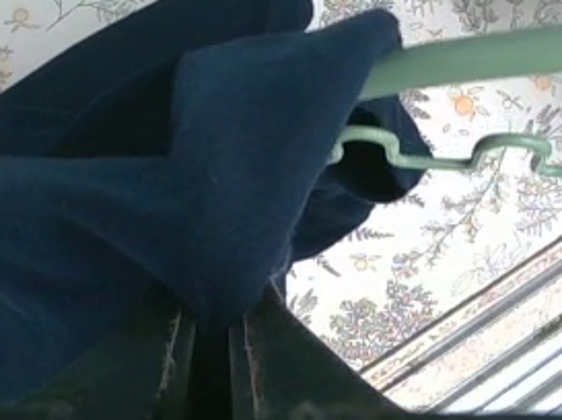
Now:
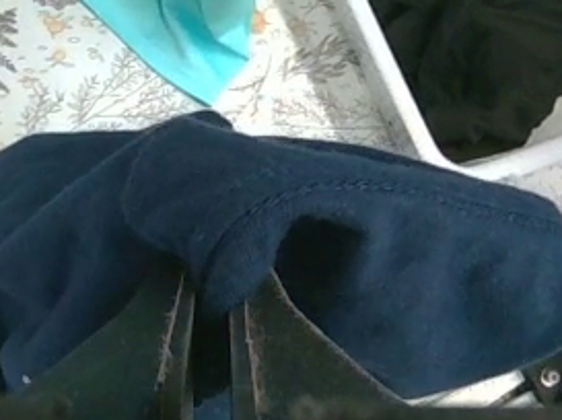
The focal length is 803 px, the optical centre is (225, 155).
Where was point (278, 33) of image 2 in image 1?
out of view
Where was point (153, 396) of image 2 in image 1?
on the gripper
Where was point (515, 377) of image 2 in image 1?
out of view
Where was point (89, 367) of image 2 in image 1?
on the gripper
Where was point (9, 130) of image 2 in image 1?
out of view
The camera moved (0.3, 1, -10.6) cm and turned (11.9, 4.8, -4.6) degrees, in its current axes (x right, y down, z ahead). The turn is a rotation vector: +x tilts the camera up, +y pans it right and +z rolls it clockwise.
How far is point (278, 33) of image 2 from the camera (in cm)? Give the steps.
Match in image 1: out of view, so can't triangulate
Estimated depth ~ 67.9 cm
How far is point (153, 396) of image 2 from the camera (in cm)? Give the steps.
Match in image 1: it moves with the camera, so can't triangulate
Estimated depth ~ 7.8 cm
